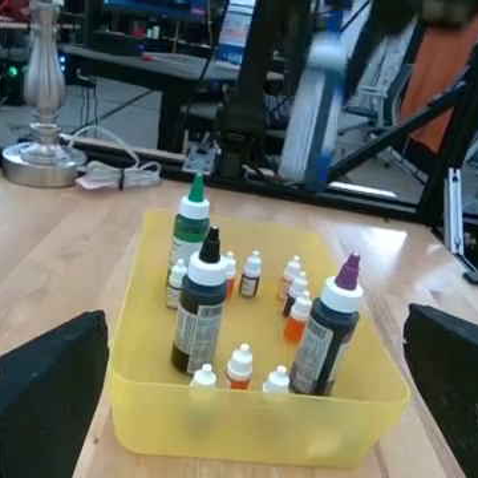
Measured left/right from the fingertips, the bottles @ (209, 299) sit 1.3 cm to the left.
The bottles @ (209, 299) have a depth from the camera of 30.0 cm.
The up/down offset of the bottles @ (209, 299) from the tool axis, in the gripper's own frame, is 8.3 cm down.
